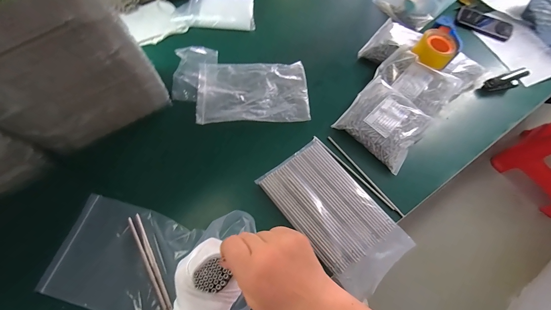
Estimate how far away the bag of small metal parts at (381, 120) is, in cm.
66.4
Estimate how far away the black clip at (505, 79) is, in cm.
73.6
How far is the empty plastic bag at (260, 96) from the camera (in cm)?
71.7
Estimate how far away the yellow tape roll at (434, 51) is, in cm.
71.8
